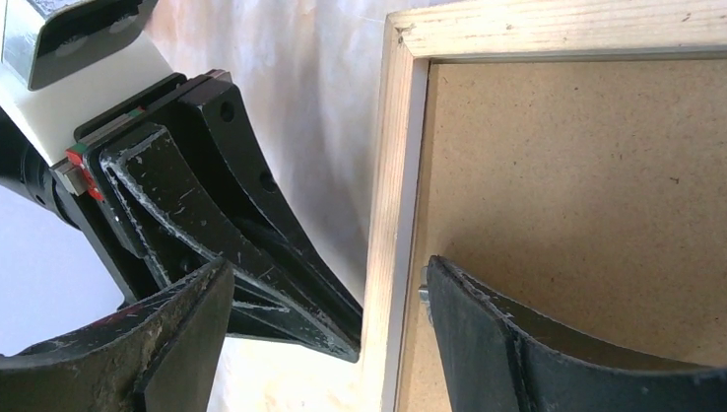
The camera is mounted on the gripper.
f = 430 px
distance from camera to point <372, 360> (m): 0.173
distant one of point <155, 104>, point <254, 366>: point <254, 366>
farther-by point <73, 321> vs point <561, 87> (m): 0.471
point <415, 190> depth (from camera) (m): 0.152
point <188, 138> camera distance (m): 0.159
